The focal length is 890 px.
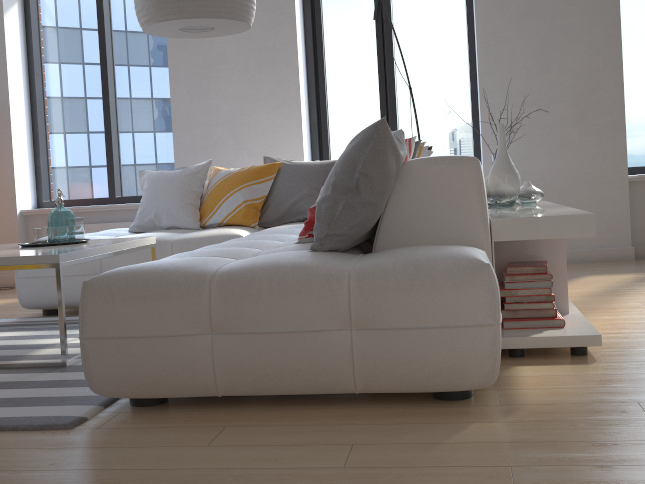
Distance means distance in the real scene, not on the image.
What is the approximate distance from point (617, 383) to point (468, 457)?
0.84 metres

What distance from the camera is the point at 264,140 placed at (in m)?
6.59

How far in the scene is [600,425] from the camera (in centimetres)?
226

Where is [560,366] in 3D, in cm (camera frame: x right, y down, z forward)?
(80, 42, 298)

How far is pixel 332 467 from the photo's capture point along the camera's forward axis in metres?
2.05

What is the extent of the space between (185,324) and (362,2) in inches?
190

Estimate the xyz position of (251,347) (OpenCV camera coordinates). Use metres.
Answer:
(-0.21, 0.31, 2.59)

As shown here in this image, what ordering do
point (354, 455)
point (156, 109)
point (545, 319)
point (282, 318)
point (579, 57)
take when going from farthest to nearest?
1. point (156, 109)
2. point (579, 57)
3. point (545, 319)
4. point (282, 318)
5. point (354, 455)

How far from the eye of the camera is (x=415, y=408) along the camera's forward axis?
2.54 m

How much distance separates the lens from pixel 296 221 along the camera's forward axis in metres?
5.39

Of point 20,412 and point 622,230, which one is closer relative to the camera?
point 20,412

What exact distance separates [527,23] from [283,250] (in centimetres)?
382

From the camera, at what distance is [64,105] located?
7.31m

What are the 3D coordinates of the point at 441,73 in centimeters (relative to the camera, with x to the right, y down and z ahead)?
(92, -130, 682)

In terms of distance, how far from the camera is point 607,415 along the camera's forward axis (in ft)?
7.72

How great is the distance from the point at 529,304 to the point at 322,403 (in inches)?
40.6

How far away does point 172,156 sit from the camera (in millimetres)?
7192

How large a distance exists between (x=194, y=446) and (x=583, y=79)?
4.79m

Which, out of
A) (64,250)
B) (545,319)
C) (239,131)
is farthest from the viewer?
(239,131)

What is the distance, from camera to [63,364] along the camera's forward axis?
11.2 feet

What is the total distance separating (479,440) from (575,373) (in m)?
0.79

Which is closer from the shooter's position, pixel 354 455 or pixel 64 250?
pixel 354 455
